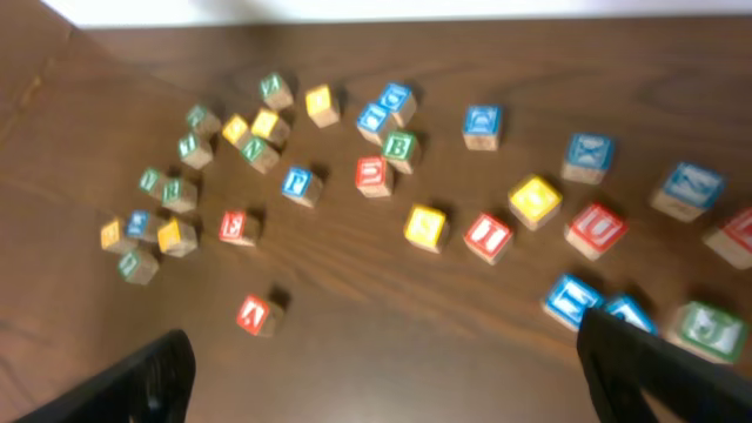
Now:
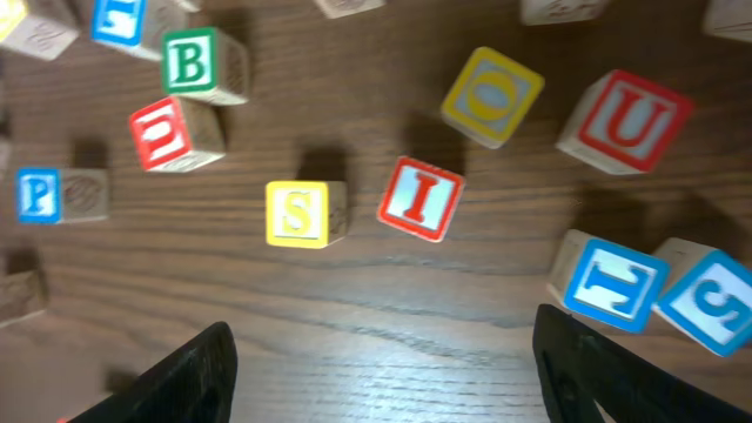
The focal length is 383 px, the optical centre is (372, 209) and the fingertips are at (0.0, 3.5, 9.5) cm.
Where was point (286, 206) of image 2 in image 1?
[420, 219]
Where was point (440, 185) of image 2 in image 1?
[498, 232]
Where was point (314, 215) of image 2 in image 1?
[433, 229]
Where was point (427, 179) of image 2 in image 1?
[493, 227]
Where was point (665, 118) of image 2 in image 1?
[615, 229]
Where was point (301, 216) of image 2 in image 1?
[426, 228]
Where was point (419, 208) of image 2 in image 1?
[486, 240]
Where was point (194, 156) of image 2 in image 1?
[380, 189]
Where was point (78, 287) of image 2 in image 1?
[279, 238]
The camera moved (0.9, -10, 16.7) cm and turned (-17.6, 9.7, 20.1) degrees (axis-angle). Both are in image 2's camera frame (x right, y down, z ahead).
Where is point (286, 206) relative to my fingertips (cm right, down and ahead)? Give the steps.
In image 1: (420, 219)
Lens distortion: small
With the camera's turn undone = (420, 219) rotated by (17.6, -9.7, -20.1) degrees = (336, 94)
Shift in y = 94 - 206 = -112 px
Pixels from centre = 94 - 209 = -115 px
Depth = (focal length * move down - pixels from centre * move ahead) / shift = (383 * (-10) - (-115) * 16.7) / (-112) = (-3830 - (-1920.5)) / (-112) = -1909.5 / (-112) = 17.0 cm
Right of the camera = (x - centre x) * depth / focal length = (286 - 372) * 17.0 / 383 = -3.8 cm
Down from the camera = (y - centre y) * depth / focal length = (206 - 209) * 17.0 / 383 = -0.1 cm
From the fingertips = (right, down, depth) - fingertips = (-3.8, -0.1, 17.0) - (0.0, 3.5, 9.5) = (-3.8, -3.6, 7.5) cm
Between the fingers? no
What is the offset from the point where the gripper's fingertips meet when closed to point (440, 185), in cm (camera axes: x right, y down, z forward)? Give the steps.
In image 1: (498, 232)
Lens distortion: small
With the camera's turn undone = (498, 232) rotated by (17.6, -9.7, -20.1) degrees = (414, 82)
Shift in y = 82 - 185 = -103 px
Pixels from centre = 82 - 209 = -127 px
Depth = (focal length * move down - pixels from centre * move ahead) / shift = (383 * (-10) - (-127) * 16.7) / (-103) = (-3830 - (-2120.9)) / (-103) = -1709.1 / (-103) = 16.6 cm
Right of the camera = (x - centre x) * depth / focal length = (440 - 372) * 16.6 / 383 = 2.9 cm
Down from the camera = (y - centre y) * depth / focal length = (185 - 209) * 16.6 / 383 = -1.0 cm
From the fingertips = (right, down, depth) - fingertips = (2.9, -1.0, 16.6) - (0.0, 3.5, 9.5) = (2.9, -4.5, 7.1) cm
Between the fingers? no
